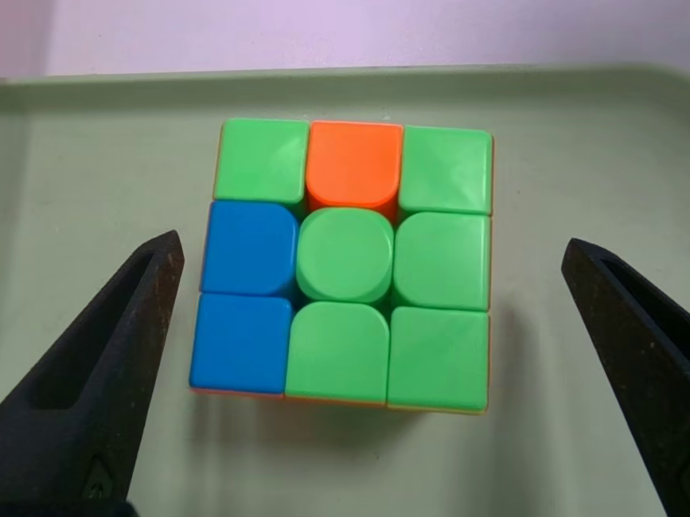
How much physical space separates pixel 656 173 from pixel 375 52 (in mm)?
96

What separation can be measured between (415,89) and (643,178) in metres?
0.075

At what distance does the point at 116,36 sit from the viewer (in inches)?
7.07

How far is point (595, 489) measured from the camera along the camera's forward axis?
0.137 meters

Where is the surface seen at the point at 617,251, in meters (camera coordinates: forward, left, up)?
(0.152, -0.081, 0.002)

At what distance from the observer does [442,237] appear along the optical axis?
0.319 feet

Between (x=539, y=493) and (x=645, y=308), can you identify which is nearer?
(x=645, y=308)

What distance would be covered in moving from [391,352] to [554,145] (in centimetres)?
10.3

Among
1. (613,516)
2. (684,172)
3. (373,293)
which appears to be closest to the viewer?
(373,293)

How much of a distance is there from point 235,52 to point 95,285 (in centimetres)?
9.1

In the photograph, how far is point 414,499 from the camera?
0.138 meters

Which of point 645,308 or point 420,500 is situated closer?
point 645,308

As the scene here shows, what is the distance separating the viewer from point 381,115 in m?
0.165

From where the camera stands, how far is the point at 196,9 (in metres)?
0.181

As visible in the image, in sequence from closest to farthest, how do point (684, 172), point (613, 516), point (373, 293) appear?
point (373, 293), point (613, 516), point (684, 172)

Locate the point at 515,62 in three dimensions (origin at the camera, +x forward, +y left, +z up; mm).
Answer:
(171, -56, 64)

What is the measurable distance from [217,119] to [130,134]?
0.029m

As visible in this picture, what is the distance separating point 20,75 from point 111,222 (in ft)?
0.226

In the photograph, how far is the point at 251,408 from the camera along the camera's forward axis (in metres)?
0.145

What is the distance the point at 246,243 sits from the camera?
9.8 cm

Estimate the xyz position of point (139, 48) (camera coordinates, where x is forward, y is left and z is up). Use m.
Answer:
(0.178, 0.072, 0.073)

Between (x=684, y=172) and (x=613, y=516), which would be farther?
(x=684, y=172)

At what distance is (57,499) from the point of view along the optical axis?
0.062 meters
